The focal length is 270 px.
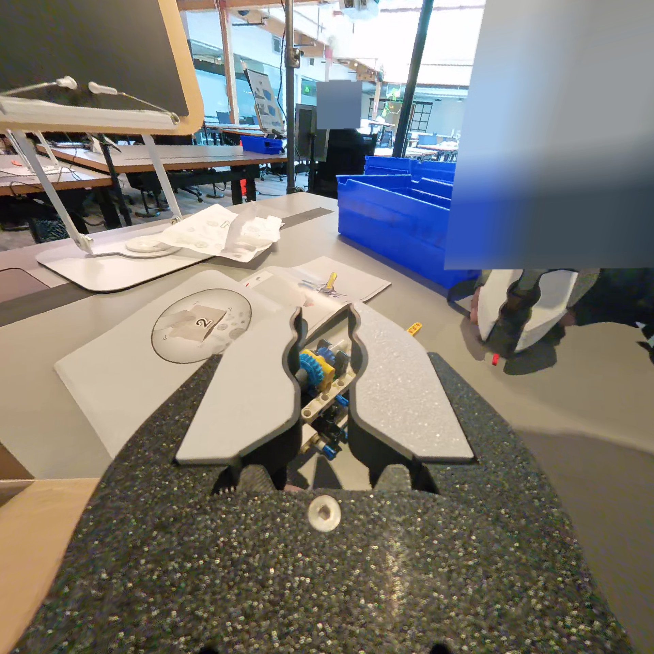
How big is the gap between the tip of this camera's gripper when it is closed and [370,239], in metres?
0.384

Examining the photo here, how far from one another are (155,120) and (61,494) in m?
0.446

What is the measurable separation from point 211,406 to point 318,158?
2.211m

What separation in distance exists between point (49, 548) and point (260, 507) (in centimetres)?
15.8

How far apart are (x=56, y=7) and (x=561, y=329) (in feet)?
2.217

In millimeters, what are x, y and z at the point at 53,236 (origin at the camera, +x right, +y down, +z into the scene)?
(-1686, -560, 1692)

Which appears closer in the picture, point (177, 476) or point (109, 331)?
point (177, 476)

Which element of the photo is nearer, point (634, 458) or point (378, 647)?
point (378, 647)

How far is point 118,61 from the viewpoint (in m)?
0.341

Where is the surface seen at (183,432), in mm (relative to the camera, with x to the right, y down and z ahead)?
(-36, 26, 69)

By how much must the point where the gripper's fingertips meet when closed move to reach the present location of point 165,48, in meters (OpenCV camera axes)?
(-0.225, -0.377, 0.238)

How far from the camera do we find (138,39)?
1.164 ft

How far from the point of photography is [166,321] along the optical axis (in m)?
0.240

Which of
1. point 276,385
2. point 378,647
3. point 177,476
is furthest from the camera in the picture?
point 276,385

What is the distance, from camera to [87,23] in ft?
1.028

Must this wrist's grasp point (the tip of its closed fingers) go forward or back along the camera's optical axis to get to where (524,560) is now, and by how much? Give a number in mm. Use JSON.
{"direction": "back", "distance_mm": 100}

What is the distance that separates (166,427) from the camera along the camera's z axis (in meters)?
0.070

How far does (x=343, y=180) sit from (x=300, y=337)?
47.1 cm

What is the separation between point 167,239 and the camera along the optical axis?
1.288ft

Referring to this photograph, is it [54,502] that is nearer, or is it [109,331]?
[54,502]

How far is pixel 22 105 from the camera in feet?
0.896

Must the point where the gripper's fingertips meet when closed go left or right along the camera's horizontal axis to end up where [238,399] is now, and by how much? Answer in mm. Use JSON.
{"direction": "left", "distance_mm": 24}

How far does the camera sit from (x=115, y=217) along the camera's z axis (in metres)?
1.677

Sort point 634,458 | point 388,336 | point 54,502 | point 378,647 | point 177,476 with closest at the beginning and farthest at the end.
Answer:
point 378,647 → point 177,476 → point 388,336 → point 54,502 → point 634,458

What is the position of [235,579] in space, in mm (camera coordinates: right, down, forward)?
(-14, 39, 42)

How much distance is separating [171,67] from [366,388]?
0.550 m

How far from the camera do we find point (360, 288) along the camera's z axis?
14.70 inches
